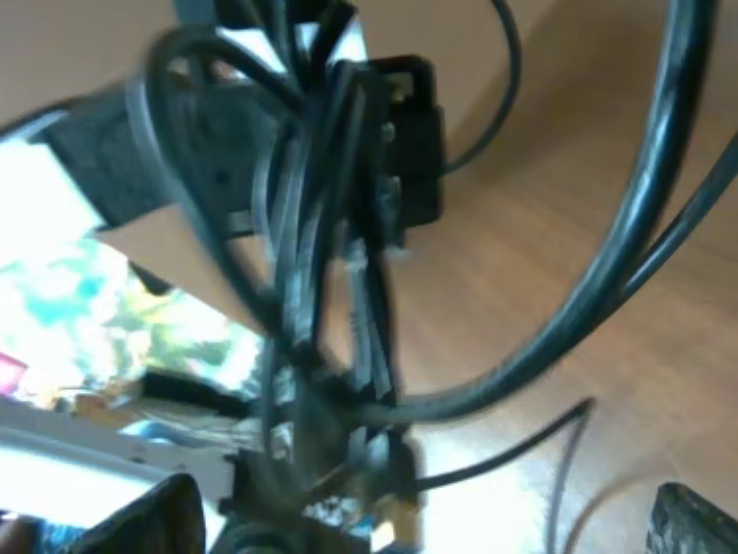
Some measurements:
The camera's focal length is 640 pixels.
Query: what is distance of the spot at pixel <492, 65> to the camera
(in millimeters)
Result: 964 mm.
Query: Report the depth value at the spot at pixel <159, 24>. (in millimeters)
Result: 863 mm.
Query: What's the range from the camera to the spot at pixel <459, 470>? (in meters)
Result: 0.540 m.
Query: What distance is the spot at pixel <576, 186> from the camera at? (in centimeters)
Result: 64.0 cm.
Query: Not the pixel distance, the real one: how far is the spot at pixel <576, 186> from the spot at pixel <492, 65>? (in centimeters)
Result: 39.9 cm.
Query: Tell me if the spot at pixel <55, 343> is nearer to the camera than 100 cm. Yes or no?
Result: No.
